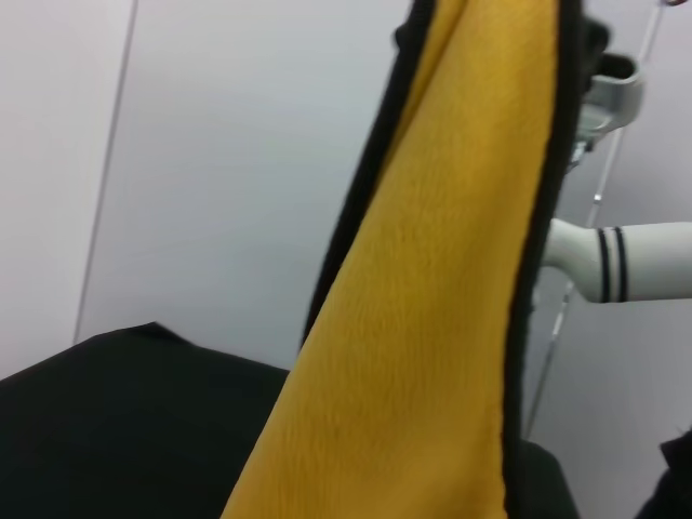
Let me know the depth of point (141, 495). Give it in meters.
0.496 m or so.
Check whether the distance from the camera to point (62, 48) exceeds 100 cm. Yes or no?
No.
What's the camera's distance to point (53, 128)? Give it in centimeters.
Its depth is about 66.1 cm.
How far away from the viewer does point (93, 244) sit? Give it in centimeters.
About 77.8 cm.
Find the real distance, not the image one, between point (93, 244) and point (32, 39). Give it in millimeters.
Roughly 253 mm in a straight line.
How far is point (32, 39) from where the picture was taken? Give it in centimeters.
I'd estimate 60.2 cm.
